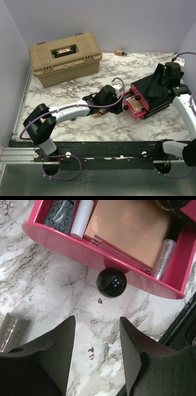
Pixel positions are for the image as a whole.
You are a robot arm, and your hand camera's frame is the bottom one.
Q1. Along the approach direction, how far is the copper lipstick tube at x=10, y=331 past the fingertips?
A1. 0.9 cm

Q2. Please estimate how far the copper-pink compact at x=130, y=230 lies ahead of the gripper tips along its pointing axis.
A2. 9.2 cm

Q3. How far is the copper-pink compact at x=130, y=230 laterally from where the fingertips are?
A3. 3.6 cm right

